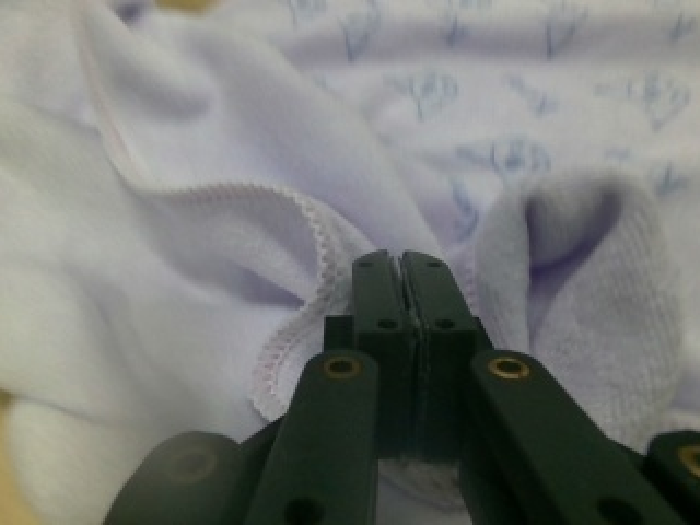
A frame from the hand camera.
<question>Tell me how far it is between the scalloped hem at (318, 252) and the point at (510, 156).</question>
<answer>About 91 mm, straight-line.</answer>
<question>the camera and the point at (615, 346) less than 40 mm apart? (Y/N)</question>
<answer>N</answer>
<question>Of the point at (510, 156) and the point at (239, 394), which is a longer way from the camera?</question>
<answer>The point at (510, 156), I'd say.</answer>
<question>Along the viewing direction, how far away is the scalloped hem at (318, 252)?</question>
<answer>It's roughly 132 mm from the lens.</answer>
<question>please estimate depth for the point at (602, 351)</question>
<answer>That's 100 mm.</answer>
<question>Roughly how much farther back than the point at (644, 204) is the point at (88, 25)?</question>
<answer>About 122 mm further away.</answer>
